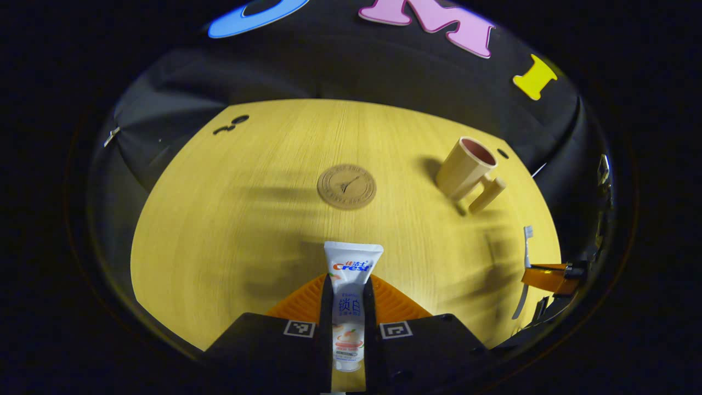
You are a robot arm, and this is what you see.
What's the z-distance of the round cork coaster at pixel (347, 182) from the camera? 27.1 centimetres.
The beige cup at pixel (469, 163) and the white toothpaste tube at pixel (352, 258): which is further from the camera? The beige cup.
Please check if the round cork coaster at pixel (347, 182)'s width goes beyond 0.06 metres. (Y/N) Y.
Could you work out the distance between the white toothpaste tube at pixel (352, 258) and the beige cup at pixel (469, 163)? 21.0 centimetres.
